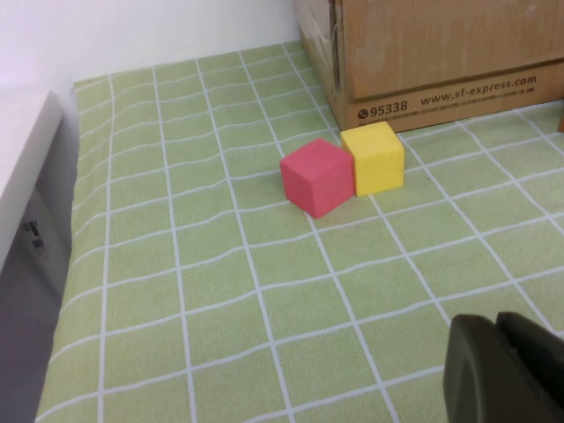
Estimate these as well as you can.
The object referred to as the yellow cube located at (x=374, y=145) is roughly 0.051 meters long.
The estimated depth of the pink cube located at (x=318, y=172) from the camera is 0.376 meters.
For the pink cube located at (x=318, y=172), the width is 0.060 meters.
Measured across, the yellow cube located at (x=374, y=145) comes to 0.037 meters.
